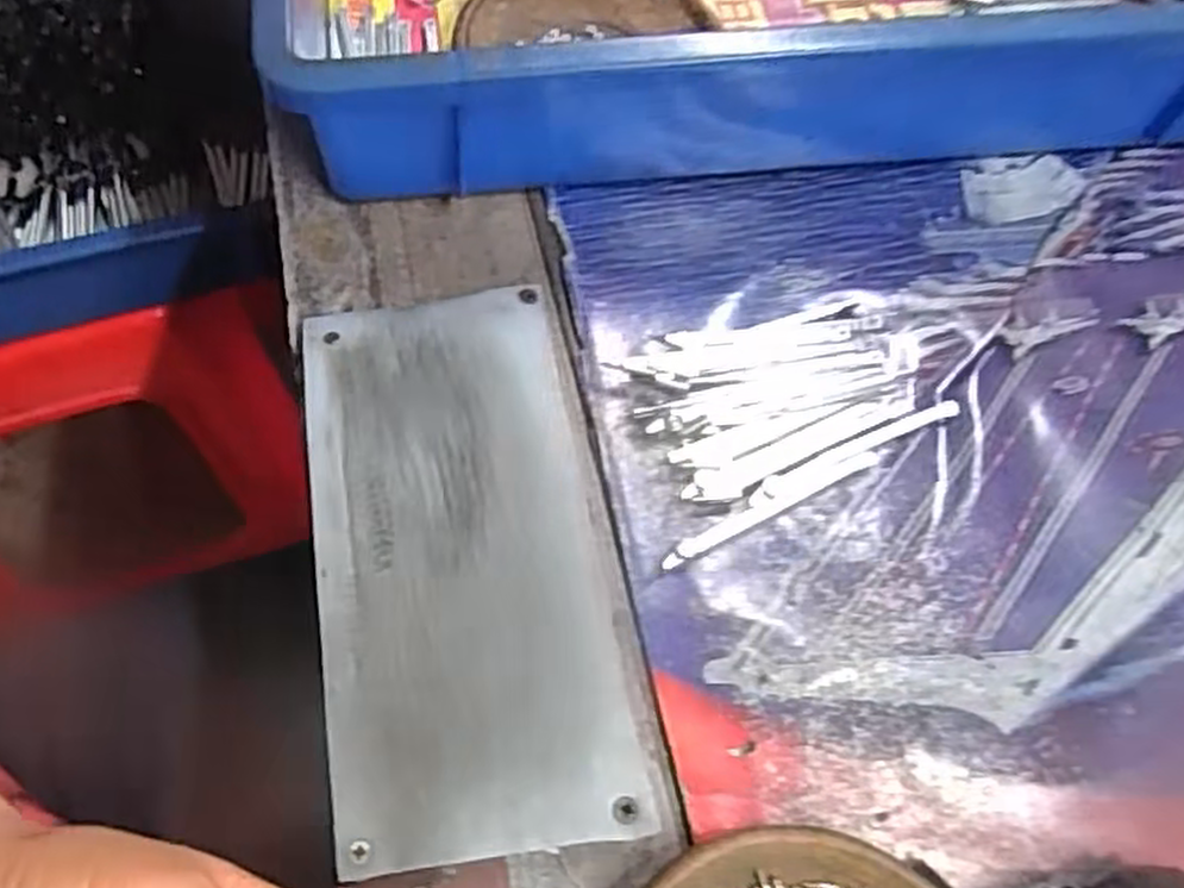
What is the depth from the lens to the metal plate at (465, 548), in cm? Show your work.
Edges: (424, 302), (507, 860)
Real span parallel to the image plane: about 19.2 cm
Span in pixels = sqrt((507 - 424)^2 + (860 - 302)^2) = 564 px
Focal length: about 920 px
Distance = focal length * real span / span in pixels = 920 * 19.2 / 564 = 31.3 cm
